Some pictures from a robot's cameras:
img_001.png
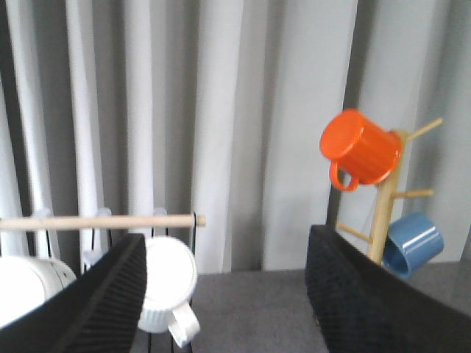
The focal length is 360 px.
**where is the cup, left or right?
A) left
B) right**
B)

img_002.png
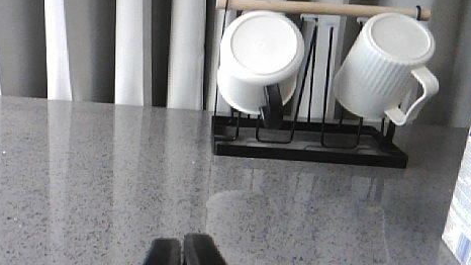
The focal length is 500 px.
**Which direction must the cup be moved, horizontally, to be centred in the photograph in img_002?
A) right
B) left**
B)

